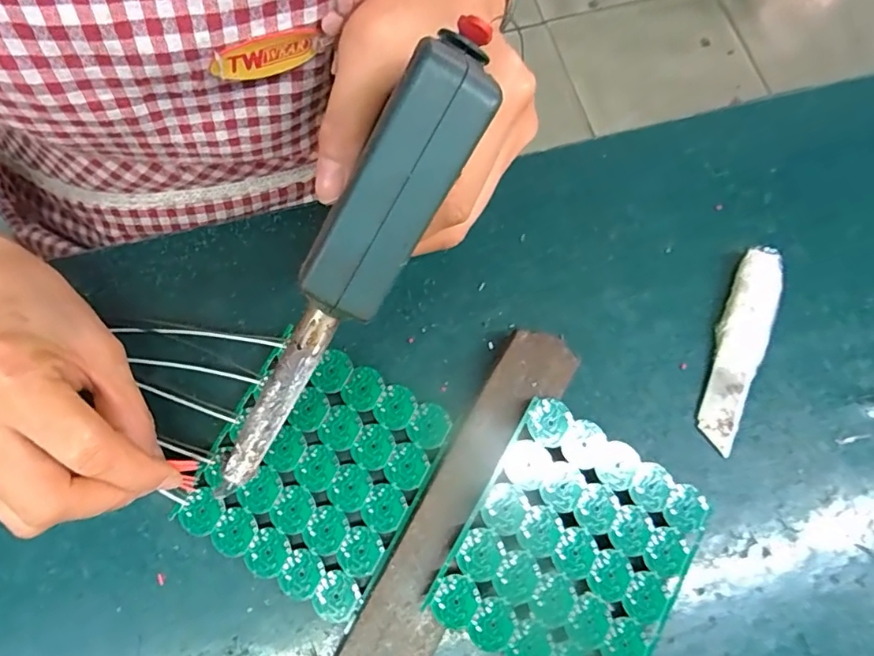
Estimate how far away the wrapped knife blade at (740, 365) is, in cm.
26.0
